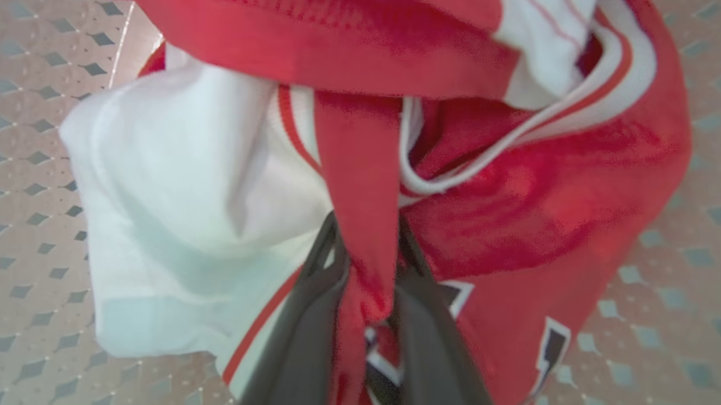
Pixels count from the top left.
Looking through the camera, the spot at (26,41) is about 10.7 centimetres away.
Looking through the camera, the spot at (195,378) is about 14.4 centimetres away.
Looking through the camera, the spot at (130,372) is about 13.2 centimetres away.
